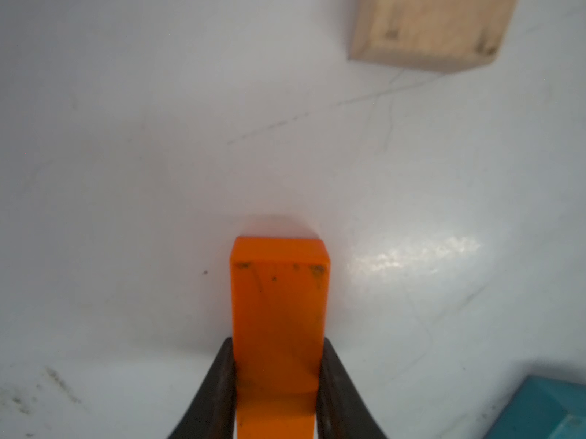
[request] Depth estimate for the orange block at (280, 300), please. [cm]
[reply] 7.2 cm
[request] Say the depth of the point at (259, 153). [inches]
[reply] 2.8 in
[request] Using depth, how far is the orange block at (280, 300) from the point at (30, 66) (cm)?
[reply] 9.1 cm
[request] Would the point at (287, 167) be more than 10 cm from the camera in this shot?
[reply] no
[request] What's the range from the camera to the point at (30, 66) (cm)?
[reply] 6.0 cm
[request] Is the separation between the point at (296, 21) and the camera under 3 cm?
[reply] no
